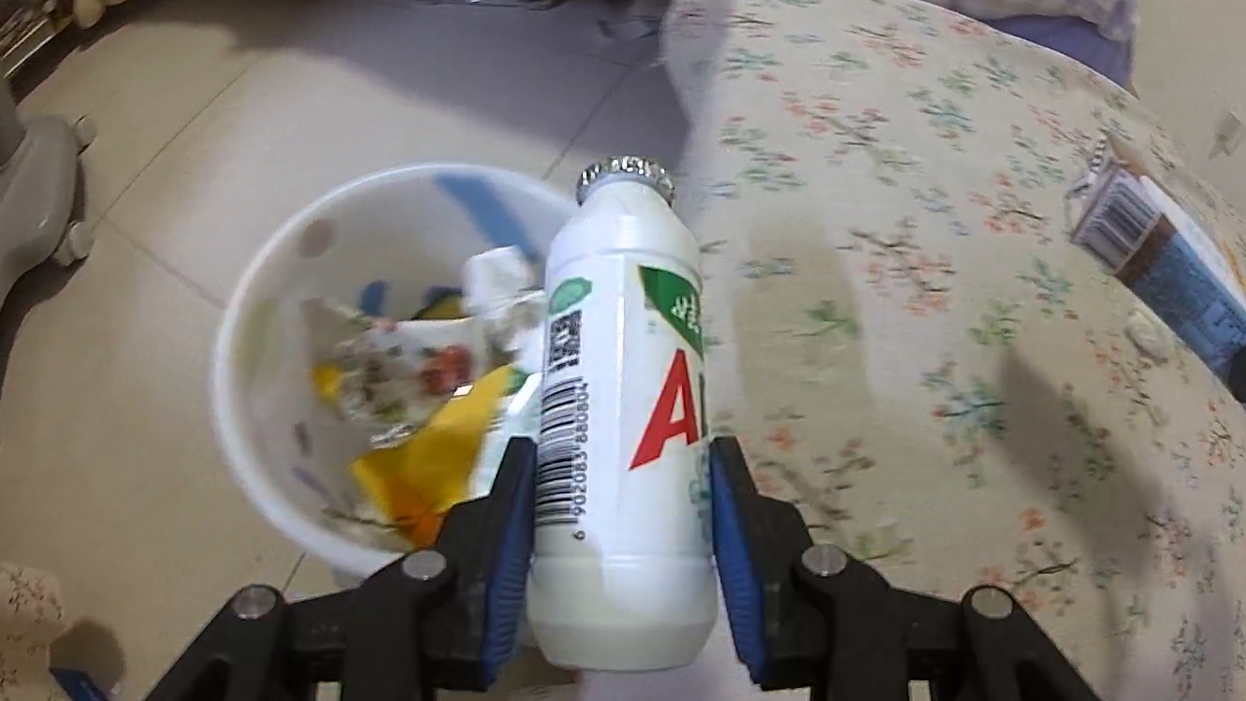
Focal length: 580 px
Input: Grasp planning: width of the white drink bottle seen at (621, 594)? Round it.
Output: 3 cm
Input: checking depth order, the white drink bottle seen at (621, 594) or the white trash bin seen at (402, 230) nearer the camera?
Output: the white drink bottle
